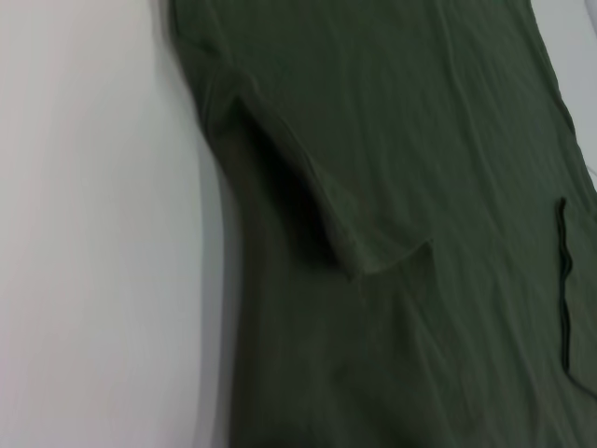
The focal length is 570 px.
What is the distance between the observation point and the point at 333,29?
0.319m

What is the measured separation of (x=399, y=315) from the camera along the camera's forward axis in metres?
0.262

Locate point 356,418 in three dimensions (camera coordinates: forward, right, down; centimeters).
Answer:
(21.9, 2.5, 7.3)

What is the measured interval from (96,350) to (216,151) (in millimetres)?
91

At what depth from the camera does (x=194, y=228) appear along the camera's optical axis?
202 millimetres

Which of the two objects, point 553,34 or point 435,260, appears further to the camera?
point 553,34

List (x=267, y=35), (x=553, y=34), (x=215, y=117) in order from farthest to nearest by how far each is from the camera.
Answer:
1. (x=553, y=34)
2. (x=267, y=35)
3. (x=215, y=117)

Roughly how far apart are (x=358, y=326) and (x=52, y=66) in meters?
0.150

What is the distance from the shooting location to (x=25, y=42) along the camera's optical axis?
180 mm

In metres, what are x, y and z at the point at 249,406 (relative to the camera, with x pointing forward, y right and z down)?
(0.188, -0.014, 0.059)

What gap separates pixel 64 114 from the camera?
0.181 metres

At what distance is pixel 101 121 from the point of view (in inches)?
7.47

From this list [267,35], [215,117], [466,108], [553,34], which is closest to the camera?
[215,117]

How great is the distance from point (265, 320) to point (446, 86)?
26.5 centimetres

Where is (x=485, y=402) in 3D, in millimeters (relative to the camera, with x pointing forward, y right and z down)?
(298, 101, 91)

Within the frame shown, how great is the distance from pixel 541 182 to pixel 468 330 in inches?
8.70

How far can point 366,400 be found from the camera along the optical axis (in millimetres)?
226

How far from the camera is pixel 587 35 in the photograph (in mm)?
869

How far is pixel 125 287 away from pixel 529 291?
30.0 centimetres

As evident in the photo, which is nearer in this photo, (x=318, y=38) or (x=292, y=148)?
(x=292, y=148)

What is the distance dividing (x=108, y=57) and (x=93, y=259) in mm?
76

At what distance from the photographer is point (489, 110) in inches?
17.44
